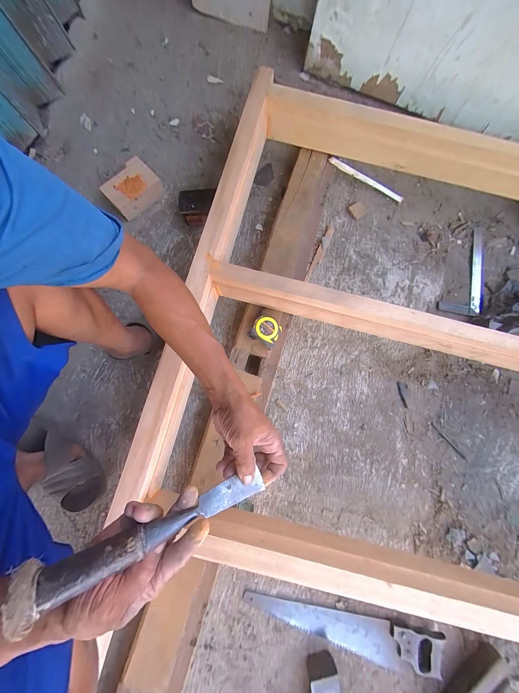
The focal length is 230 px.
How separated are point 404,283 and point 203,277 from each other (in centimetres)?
61.0

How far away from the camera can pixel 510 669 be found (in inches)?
21.39

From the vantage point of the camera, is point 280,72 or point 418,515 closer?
point 418,515

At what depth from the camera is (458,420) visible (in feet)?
2.172

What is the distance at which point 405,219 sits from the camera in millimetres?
755

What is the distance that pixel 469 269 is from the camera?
29.79 inches

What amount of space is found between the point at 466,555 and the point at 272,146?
4.101 ft

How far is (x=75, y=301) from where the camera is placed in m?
0.320

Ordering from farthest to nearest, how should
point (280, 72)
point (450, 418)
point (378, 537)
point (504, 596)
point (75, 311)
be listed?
point (280, 72) > point (450, 418) > point (378, 537) > point (504, 596) > point (75, 311)

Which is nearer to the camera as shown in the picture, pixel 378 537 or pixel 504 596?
pixel 504 596

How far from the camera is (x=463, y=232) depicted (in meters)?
0.773

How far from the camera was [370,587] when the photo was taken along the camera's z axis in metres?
0.401

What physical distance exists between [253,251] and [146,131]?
0.499 m

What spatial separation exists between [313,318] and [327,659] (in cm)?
76.0

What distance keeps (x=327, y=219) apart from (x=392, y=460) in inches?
28.39

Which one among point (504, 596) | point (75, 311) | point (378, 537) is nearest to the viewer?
point (75, 311)

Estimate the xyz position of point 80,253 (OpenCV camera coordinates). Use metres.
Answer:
(-0.177, -0.092, 0.229)

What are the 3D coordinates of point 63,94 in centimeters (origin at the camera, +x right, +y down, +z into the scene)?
(-59.0, -75.9, 69.7)

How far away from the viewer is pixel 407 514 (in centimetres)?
60.0

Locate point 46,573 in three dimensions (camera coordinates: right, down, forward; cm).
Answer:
(-18.8, 20.0, 20.4)

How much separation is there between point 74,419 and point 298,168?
0.948 m

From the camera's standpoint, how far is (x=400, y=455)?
0.623 meters

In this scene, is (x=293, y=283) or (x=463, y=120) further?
(x=463, y=120)
